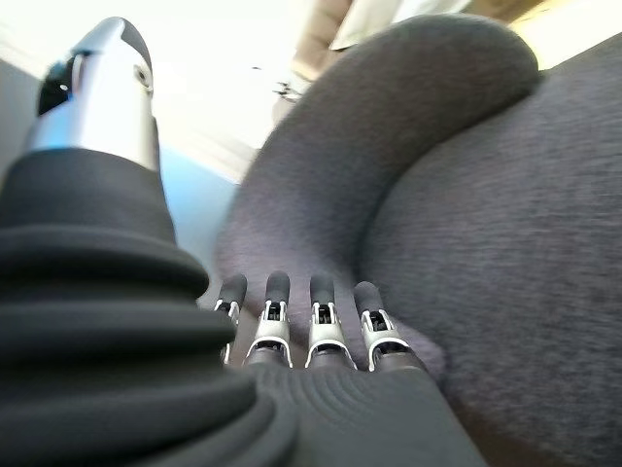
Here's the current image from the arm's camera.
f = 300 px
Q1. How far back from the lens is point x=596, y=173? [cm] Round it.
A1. About 39 cm.

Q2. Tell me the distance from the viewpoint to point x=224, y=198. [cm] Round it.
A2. About 92 cm.

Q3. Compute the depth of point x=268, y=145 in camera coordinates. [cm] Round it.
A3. About 88 cm.

